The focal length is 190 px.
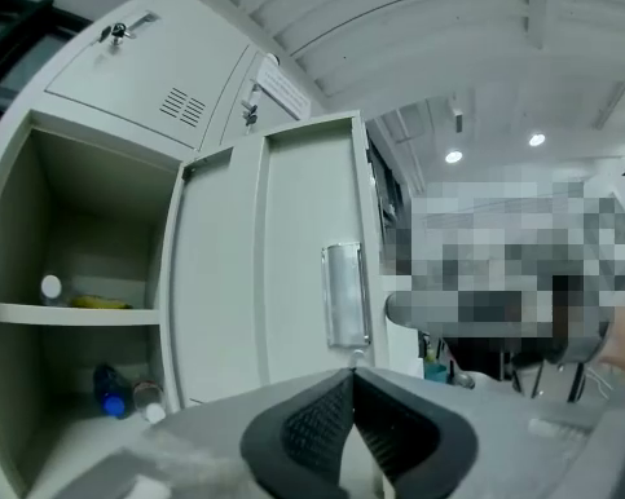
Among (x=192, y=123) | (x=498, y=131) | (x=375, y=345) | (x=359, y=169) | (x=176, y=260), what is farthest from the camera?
(x=498, y=131)

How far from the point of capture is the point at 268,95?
1.424ft

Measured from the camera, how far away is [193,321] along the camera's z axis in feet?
0.650

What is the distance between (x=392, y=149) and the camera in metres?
4.467

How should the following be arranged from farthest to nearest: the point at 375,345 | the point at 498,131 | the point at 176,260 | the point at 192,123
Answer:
1. the point at 498,131
2. the point at 192,123
3. the point at 176,260
4. the point at 375,345

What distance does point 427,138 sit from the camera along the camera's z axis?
4.154 m

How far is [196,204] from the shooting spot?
24.1 cm

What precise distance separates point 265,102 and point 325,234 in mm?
440

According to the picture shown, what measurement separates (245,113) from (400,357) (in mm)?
912

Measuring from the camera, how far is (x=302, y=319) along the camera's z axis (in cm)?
16.2

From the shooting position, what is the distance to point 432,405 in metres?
0.050

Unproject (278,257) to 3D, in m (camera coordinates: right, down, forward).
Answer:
(-0.031, 0.008, 0.184)

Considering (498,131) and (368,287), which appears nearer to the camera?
(368,287)

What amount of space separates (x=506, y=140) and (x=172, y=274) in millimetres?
6827

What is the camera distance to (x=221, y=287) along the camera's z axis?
0.628 ft

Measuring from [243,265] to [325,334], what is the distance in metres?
0.099

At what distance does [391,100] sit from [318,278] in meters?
1.703

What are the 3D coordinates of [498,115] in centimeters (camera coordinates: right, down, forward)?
(415.2, -336.1, 288.8)

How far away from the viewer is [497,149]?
12.227ft

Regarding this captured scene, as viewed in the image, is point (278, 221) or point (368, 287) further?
point (278, 221)

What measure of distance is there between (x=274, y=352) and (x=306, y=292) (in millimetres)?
61

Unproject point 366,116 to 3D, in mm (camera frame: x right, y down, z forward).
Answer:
(410, -1115, 1435)

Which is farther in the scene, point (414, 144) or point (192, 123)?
point (414, 144)
